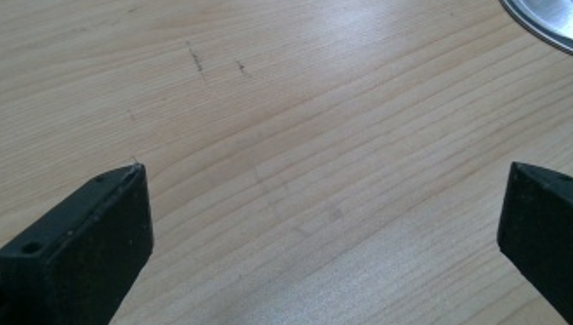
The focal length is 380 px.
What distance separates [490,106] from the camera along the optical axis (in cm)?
18.2

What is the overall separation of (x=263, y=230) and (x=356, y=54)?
0.12 meters

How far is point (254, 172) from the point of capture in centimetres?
17.0

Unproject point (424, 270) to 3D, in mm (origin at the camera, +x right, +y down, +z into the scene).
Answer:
(51, 40, 139)

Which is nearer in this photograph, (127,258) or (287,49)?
(127,258)

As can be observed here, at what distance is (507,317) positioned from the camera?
0.13 m

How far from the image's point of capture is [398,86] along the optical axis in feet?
0.64

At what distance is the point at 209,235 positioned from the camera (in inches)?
6.05

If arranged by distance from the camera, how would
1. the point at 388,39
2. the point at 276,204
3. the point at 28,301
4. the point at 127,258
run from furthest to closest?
1. the point at 388,39
2. the point at 276,204
3. the point at 127,258
4. the point at 28,301

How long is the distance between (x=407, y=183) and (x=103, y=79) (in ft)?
0.57

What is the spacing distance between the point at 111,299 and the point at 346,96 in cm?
14.6

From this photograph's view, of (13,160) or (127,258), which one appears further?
(13,160)

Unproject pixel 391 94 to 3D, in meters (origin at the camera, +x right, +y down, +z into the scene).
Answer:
(0.053, -0.034, 0.191)

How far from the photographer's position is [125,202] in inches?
3.23

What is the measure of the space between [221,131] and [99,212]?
115 millimetres

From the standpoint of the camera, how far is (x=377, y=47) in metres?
0.21

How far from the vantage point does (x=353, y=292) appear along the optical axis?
0.448 ft

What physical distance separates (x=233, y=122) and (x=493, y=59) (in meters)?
0.14

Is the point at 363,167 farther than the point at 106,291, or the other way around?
the point at 363,167

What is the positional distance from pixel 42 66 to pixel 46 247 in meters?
0.21

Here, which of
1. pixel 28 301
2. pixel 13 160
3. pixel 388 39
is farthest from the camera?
pixel 388 39

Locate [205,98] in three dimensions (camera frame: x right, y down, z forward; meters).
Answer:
(-0.043, -0.034, 0.199)

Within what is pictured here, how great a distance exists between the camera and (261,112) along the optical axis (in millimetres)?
190
